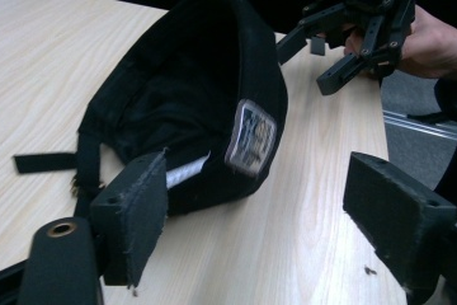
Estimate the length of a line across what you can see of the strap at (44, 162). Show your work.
Physical size ≈ 4.8 cm
Endpoints: (16, 164), (75, 160)
Size in the image = √((75 − 16)² + (164 − 160)²) = 59 px
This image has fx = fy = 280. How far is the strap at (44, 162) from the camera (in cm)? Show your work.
Depth = focal length × physical size ÷ size in the image = 280 × 4.8 ÷ 59 = 22.8 cm
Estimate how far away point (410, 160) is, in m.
1.17
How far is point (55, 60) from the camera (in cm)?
33.1
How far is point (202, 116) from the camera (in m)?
0.25
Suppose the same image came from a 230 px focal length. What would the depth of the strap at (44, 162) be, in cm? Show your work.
Depth = focal length × physical size ÷ size in the image = 230 × 4.8 ÷ 59 = 18.7 cm
